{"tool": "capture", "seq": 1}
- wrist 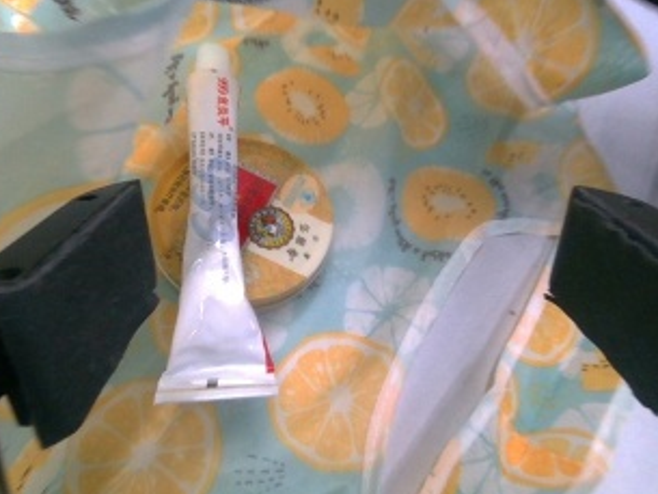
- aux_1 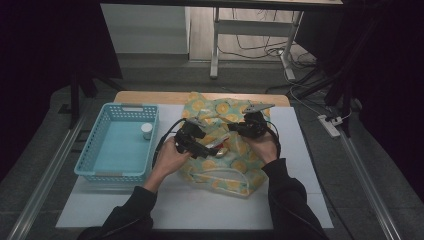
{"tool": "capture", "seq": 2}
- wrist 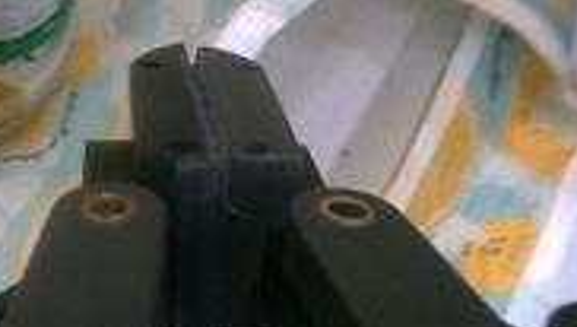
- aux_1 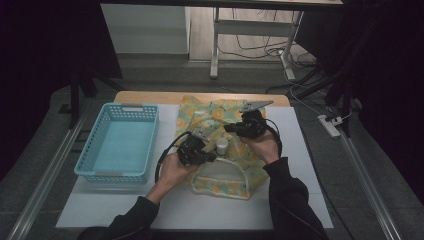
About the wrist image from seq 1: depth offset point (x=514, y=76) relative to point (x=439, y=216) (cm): -7.4
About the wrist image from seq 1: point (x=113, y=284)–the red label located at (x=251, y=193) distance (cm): 10.8
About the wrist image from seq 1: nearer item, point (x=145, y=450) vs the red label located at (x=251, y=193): point (x=145, y=450)
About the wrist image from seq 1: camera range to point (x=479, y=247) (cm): 22.0
